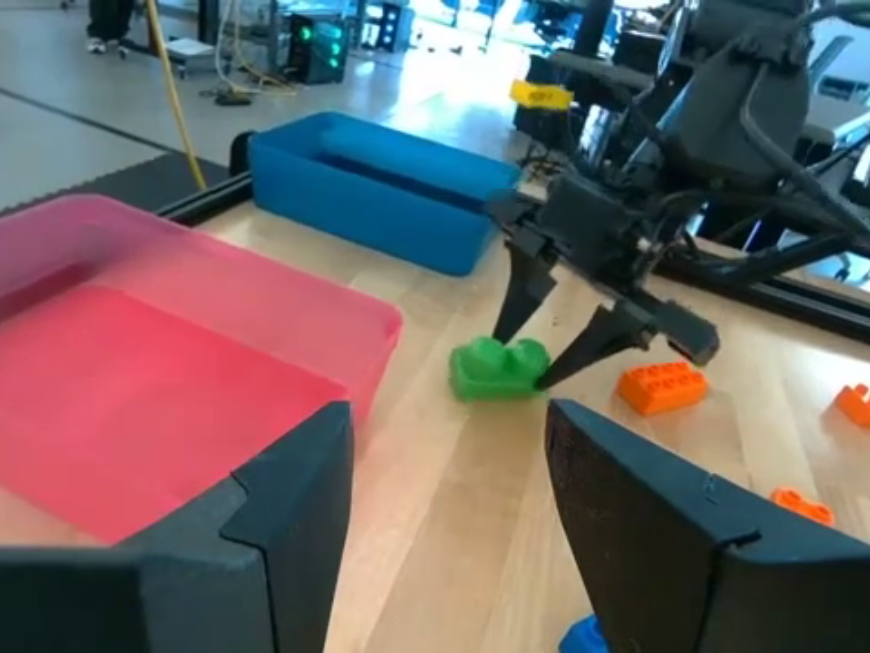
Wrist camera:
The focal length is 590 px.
**Question:** Pushing it toward the image centre, which direction does the orange block @ x=658, y=389 go: left or right?
a. right
b. left
**Answer:** b

**Question:** If the image were mirrored left-to-right, which side would the small green studded brick @ x=497, y=370 be on relative to the orange block @ x=658, y=389, right or left?
a. left
b. right
**Answer:** b

**Question:** If a left-to-right scan line sweeps across the photo, does it pass the gripper after or before the small green studded brick @ x=497, y=370?
a. before
b. after
**Answer:** a

